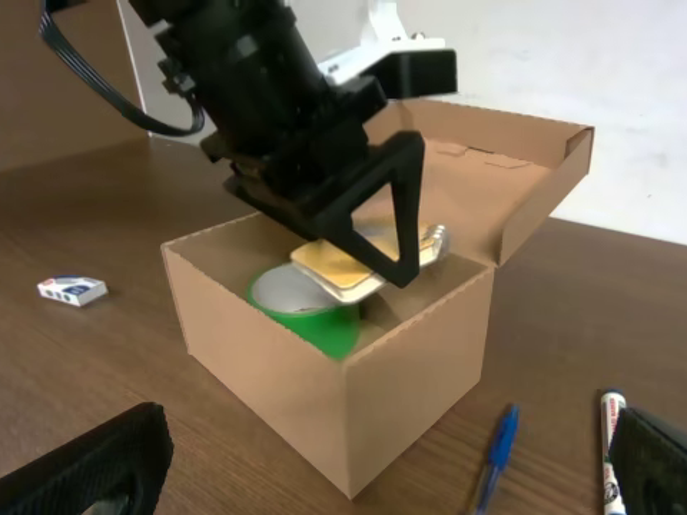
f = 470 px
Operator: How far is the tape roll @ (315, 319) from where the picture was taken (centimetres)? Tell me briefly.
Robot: Estimated at 33.5 centimetres.
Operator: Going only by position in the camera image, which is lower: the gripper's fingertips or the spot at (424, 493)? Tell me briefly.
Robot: In the camera image, the spot at (424, 493) appears lower than the gripper's fingertips.
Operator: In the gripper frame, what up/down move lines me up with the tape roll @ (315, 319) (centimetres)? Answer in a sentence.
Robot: For the arm to point straight at the tape roll @ (315, 319), its up/down shift in the tool frame is 11.0 centimetres down.
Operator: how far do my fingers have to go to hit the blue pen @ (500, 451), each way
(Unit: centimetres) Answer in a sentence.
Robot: Move 6.6 centimetres to the right, 15.9 centimetres down and 14.1 centimetres forward.
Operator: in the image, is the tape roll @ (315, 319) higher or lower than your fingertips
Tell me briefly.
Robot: The tape roll @ (315, 319) is higher in the image.
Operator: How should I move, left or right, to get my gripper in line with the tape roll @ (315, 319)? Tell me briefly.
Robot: Left, I think.
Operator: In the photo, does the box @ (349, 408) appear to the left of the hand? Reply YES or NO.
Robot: YES.
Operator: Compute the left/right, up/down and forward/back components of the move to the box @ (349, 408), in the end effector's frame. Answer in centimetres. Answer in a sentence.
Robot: In the tool frame, the offset from the fingertips to the box @ (349, 408) is 2.2 centimetres to the left, 9.4 centimetres down and 10.7 centimetres forward.
